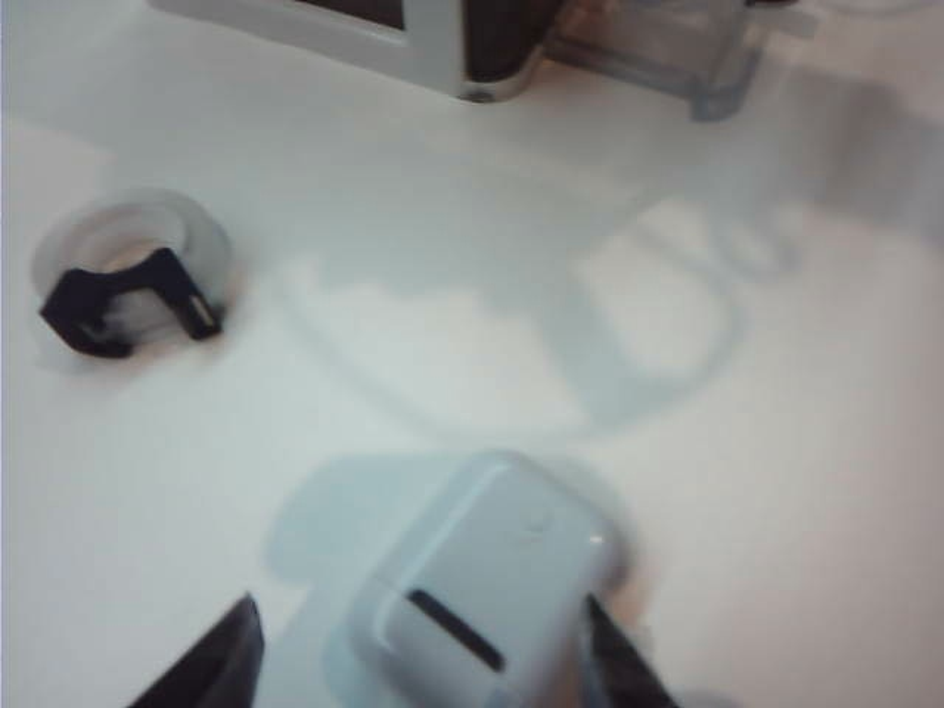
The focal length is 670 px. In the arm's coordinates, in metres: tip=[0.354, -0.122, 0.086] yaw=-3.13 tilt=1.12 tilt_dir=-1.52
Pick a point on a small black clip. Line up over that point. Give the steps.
Small black clip: pixel (74, 310)
Spot straight below the gripper: (444, 672)
Gap right in the image ~ -0.100 m
Gap up in the image ~ 0.083 m
Image right, in the arm's axes = (cos(yaw), sin(yaw)) = (cos(-3.13), sin(-3.13)) = (-1.000, -0.012)
Image up, in the arm's axes = (-sin(yaw), cos(yaw)) = (0.012, -1.000)
Move = gap right * image right + gap up * image up = -0.100 * (-1.000, -0.012) + 0.083 * (0.012, -1.000) = (0.101, -0.082) m
Goal = tip + move = (0.354, -0.122) + (0.101, -0.082) = (0.455, -0.204) m
Length of the move = sqrt(0.101**2 + (-0.082)**2) = 0.130 m
Lined up already (within 0.02 m)? 0.130 >= 0.02, so no
